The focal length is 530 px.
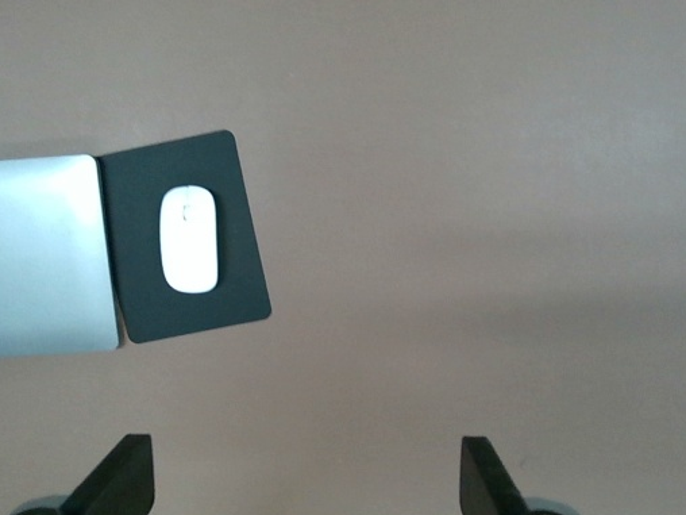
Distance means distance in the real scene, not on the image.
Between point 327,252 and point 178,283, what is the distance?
0.533 ft

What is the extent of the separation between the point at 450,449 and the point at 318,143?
0.376 m

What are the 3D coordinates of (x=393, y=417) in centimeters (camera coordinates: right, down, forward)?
(5.8, 18.2, 59.5)

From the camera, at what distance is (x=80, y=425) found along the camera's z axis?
1.932ft

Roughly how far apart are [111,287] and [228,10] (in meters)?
0.317

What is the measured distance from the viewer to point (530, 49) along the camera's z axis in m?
0.549

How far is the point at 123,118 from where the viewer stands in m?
0.549

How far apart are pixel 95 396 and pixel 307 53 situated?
1.457 feet

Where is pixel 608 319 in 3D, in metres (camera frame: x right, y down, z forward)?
(0.298, 0.070, 0.586)

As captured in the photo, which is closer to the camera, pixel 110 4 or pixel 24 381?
pixel 110 4

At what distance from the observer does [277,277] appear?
0.573 meters

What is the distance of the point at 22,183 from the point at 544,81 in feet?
1.836

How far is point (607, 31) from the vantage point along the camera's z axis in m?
0.549

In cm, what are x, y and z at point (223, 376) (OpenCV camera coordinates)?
(-13.4, 13.4, 58.5)

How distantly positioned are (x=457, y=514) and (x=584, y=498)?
0.152 meters

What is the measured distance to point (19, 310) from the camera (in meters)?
0.561

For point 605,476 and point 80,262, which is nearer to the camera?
point 80,262

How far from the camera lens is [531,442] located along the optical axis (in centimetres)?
60.2

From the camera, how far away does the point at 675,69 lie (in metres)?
0.555

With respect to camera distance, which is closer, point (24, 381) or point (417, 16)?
point (417, 16)

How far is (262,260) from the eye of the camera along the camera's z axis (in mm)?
570
